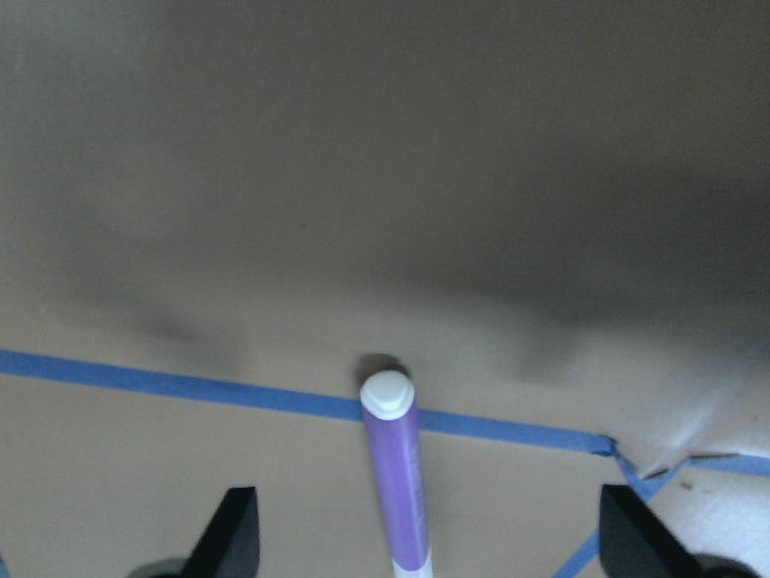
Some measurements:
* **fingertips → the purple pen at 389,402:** 1 in
